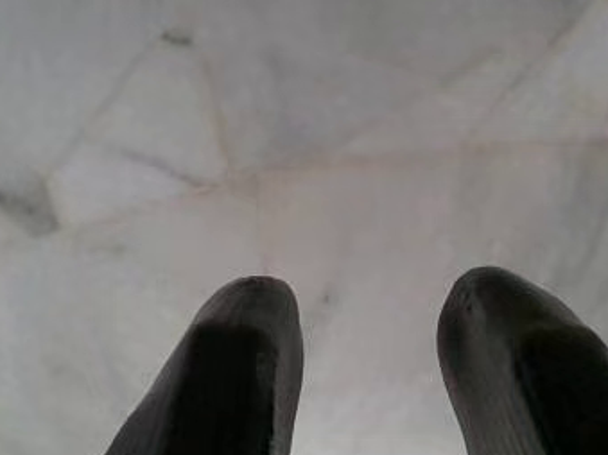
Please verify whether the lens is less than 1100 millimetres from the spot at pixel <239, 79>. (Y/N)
Y
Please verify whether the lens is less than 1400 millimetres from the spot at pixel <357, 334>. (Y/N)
Y
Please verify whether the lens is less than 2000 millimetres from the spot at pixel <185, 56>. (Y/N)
Y
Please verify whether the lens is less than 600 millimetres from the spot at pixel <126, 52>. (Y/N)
N
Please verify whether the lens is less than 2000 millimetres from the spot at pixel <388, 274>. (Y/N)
Y
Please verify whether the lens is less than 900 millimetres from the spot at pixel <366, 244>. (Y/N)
Y
